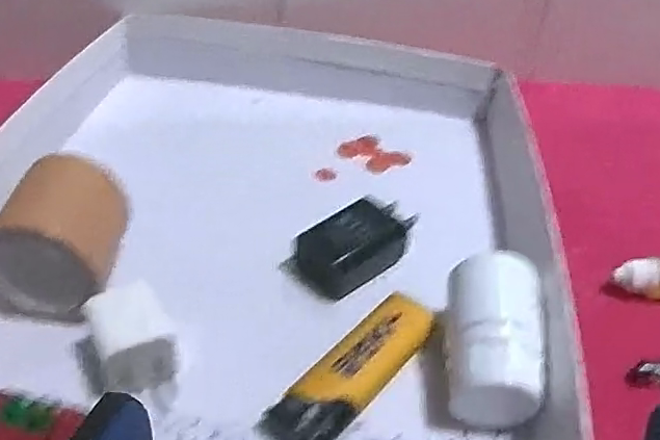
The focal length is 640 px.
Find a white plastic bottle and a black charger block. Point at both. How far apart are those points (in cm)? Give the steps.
White plastic bottle: pixel (494, 341), depth ≈ 21.3 cm
Black charger block: pixel (347, 242), depth ≈ 25.9 cm
Offset in the image plane ≈ 6.2 cm
Depth offset = 25.9 - 21.3 = 4.6 cm
Distance = sqrt(offset in the image plane^2 + depth offset^2) = sqrt(6.2^2 + 4.6^2) = 7.7 cm
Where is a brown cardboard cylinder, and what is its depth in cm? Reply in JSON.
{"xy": [56, 237], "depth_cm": 19.9}
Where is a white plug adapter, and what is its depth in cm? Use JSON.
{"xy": [132, 348], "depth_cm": 19.5}
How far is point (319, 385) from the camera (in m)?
0.21
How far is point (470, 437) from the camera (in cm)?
21.7
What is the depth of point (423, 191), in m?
0.33
